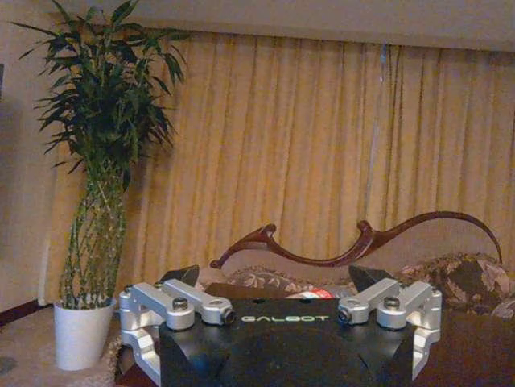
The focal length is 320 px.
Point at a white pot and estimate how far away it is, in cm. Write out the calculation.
Location: (81, 330)
Opposite edges: (84, 309), (87, 367)
Span in pixels = √((87 - 84)² + (367 - 309)²) = 58 px
True span ≈ 33.7 cm
Depth = focal length × true span / span in pixels = 320 × 33.7 / 58 = 185.9 cm
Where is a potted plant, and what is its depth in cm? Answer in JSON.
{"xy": [102, 100], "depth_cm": 172.5}
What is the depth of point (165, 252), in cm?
247.5
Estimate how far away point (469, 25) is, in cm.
201.5
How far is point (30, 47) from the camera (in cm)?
218.6
